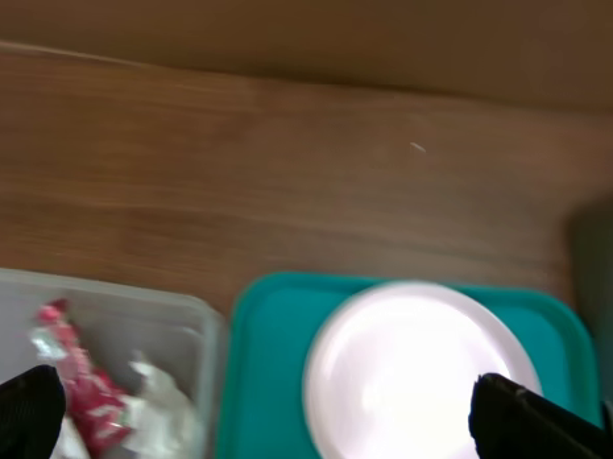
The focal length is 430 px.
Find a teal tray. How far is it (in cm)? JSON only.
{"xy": [289, 302], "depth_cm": 40.4}
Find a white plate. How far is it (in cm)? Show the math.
Position in the image: (413, 338)
Edges: (305, 378), (537, 378)
Size in the image = 537 - 305 = 232 px
True size ≈ 19.1 cm
Distance from the camera = focal length · true size / size in the image = 430 · 19.1 / 232 = 35.4 cm
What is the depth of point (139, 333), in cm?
40.8
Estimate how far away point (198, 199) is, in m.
0.448
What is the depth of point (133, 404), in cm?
34.4
